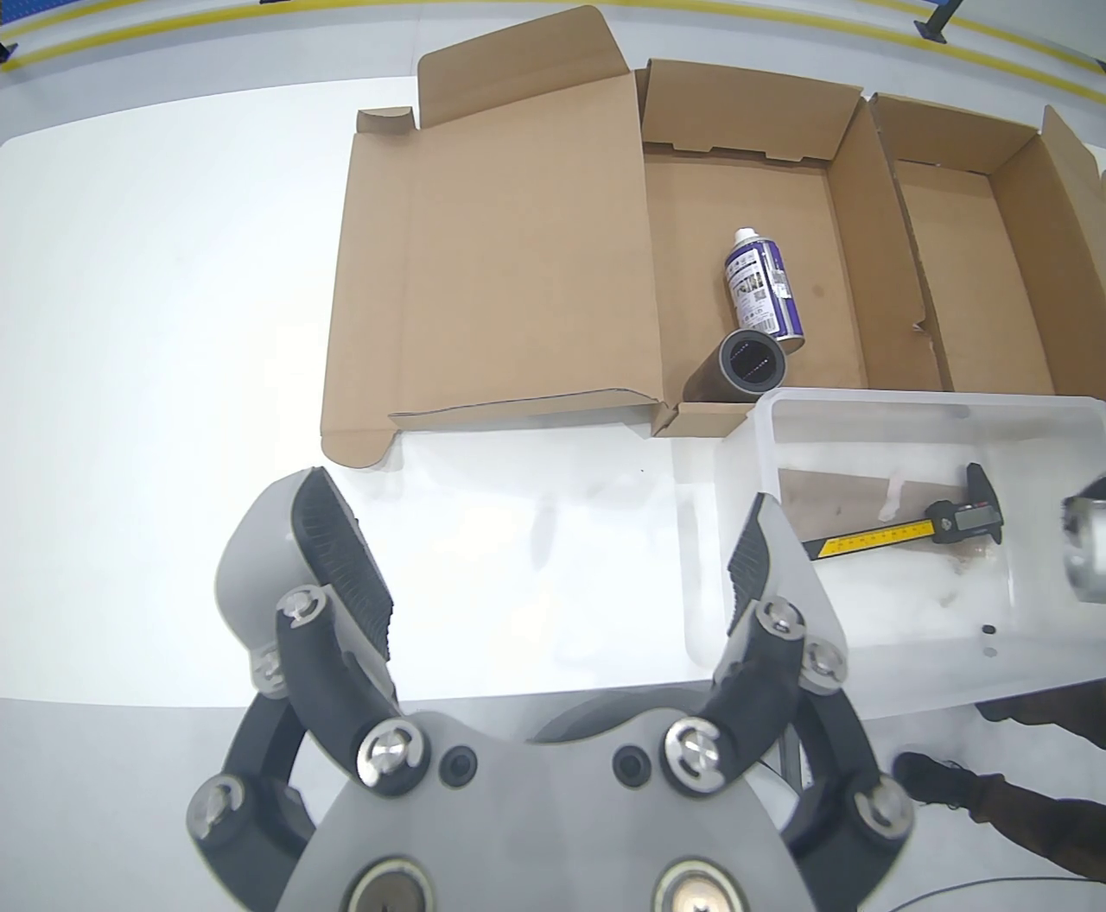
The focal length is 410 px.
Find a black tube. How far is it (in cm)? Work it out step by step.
Pixel: (746, 365)
Endpoints: (734, 332), (734, 402)
Span in pixels = 402 - 332 = 70 px
Actual span ≈ 5.0 cm
Depth = focal length * actual span / span in pixels = 410 * 5.0 / 70 = 29.3 cm
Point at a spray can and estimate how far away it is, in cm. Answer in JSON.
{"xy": [758, 283], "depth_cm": 33.1}
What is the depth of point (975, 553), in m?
0.336
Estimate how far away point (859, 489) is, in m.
0.343
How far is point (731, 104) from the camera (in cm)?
35.8
